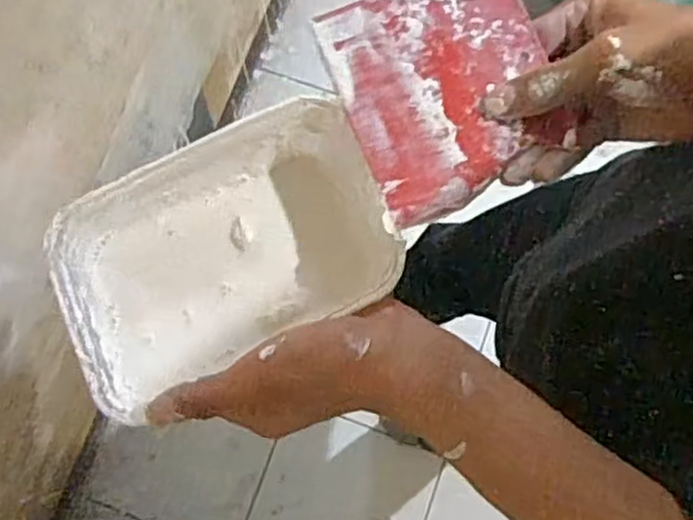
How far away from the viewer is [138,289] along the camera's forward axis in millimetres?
389

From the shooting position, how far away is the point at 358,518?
50.89 inches

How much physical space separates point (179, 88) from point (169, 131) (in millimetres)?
65

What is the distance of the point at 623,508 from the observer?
340 millimetres

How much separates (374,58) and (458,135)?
59mm

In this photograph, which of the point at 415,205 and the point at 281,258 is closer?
the point at 415,205

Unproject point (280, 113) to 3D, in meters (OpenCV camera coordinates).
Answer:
(-0.035, -0.076, 0.377)

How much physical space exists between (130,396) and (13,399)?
605 millimetres

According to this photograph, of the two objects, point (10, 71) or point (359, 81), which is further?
point (10, 71)

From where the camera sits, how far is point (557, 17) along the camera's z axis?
376 mm

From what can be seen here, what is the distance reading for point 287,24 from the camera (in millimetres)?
1395

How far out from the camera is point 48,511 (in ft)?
3.434

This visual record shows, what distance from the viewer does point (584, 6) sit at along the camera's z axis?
37.4 centimetres

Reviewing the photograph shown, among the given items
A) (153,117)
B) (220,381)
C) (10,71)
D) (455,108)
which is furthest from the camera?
(153,117)

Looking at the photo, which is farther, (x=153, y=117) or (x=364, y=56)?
(x=153, y=117)

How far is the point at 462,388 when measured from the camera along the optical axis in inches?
13.21

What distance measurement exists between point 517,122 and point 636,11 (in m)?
0.075

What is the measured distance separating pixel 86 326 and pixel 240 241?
0.303 ft

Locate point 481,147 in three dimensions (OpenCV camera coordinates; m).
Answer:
(0.068, -0.057, 0.372)

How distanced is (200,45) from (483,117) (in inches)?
30.71

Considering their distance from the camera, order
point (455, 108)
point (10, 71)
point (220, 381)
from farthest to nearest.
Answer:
1. point (10, 71)
2. point (455, 108)
3. point (220, 381)

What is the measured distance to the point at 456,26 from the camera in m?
0.382

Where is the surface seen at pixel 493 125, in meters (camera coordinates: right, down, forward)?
(0.074, -0.069, 0.374)
